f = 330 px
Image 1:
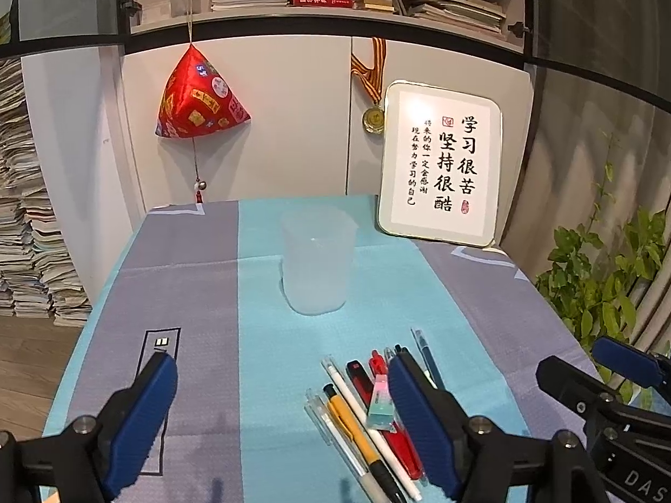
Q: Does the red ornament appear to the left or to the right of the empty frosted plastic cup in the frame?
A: left
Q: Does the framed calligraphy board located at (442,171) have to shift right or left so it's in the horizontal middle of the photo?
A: left
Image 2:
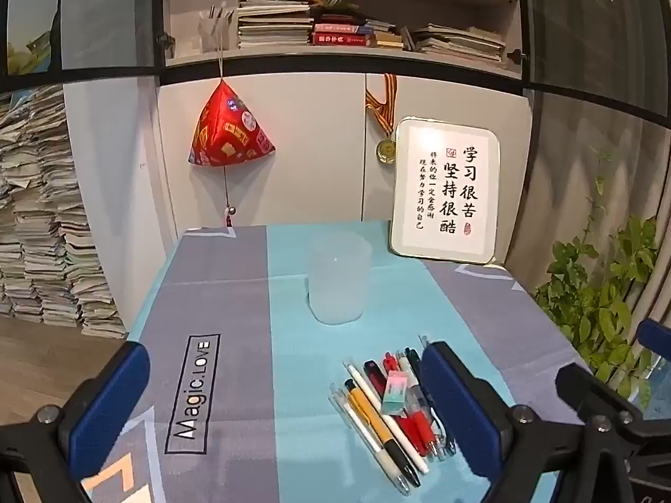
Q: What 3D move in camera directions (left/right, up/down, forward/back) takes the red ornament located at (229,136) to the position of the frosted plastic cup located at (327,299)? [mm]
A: 167 to the right / 292 down / 251 back
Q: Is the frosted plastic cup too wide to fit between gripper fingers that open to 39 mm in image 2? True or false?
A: True.
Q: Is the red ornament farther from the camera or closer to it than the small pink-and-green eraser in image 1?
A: farther
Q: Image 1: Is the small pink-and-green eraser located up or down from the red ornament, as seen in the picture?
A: down
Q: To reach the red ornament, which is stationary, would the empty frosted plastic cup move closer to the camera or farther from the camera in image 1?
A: farther
